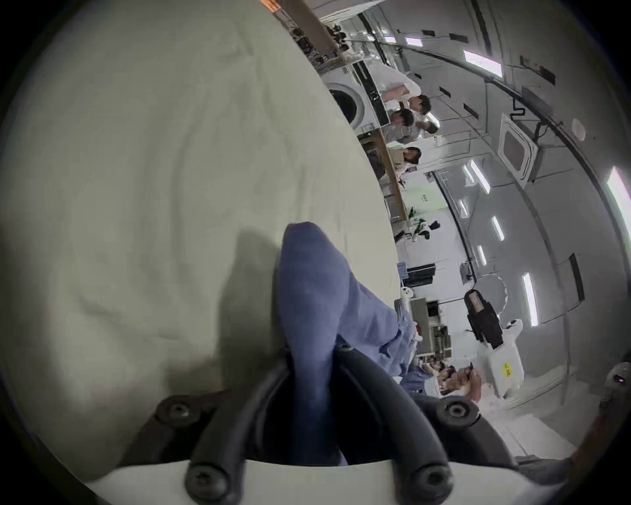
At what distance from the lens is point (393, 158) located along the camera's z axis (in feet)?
6.16

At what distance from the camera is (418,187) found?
4.98m

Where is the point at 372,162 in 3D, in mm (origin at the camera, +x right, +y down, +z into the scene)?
(812, -1294, 2401)

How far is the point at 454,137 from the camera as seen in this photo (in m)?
4.67

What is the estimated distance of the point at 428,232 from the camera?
3.74 m

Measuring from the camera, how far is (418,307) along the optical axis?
3.25 metres

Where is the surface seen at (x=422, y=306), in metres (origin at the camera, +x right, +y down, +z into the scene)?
(2.110, 1.048, 3.211)

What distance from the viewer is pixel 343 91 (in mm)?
981

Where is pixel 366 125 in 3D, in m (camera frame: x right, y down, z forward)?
(0.404, -1.007, 1.221)

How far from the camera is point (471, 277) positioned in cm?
411.0

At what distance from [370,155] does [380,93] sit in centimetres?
156.0

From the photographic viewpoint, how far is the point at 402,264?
971 millimetres

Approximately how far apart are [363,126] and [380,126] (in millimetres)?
138

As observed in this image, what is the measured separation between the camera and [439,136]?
16.453ft
